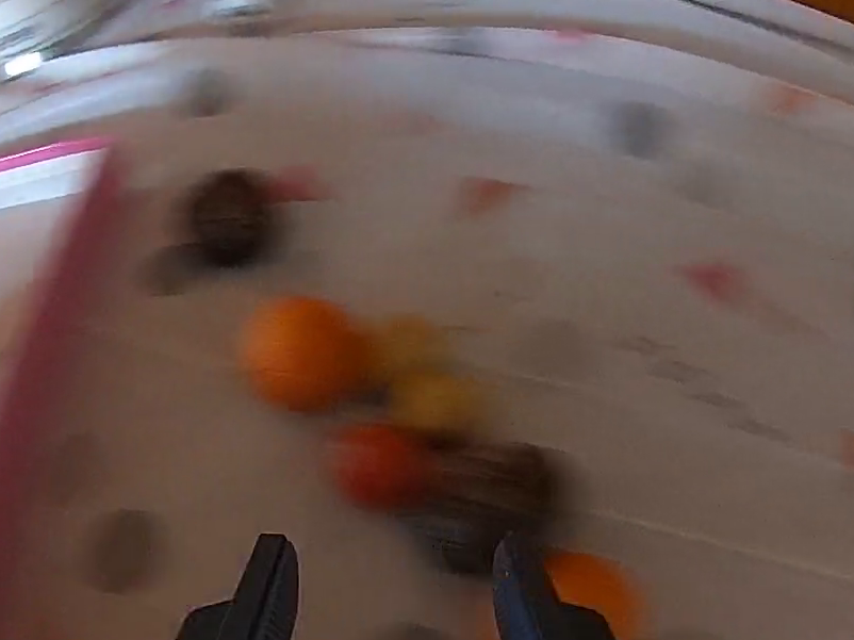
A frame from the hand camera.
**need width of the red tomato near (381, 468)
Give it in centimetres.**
Probably around 3.0 cm.

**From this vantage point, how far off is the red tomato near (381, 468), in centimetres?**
Roughly 18.6 cm from the viewpoint.

